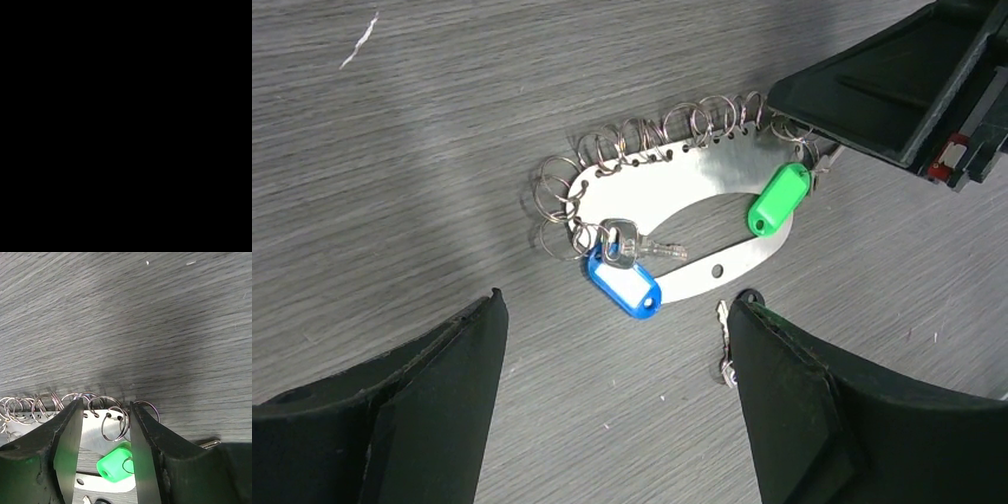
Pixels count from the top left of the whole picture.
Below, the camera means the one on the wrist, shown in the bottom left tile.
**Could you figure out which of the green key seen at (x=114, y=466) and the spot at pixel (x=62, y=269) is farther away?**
the green key seen at (x=114, y=466)

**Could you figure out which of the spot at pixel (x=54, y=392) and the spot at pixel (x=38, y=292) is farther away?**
the spot at pixel (x=54, y=392)

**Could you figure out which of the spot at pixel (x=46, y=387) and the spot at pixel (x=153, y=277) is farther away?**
the spot at pixel (x=46, y=387)

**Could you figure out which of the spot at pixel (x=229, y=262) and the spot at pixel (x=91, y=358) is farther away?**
the spot at pixel (x=91, y=358)

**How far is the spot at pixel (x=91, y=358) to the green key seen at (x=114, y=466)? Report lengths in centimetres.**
8.1 cm

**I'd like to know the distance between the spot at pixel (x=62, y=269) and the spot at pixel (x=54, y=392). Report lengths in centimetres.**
9.0 cm

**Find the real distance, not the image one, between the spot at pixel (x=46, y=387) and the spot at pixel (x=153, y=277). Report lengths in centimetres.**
11.5 cm

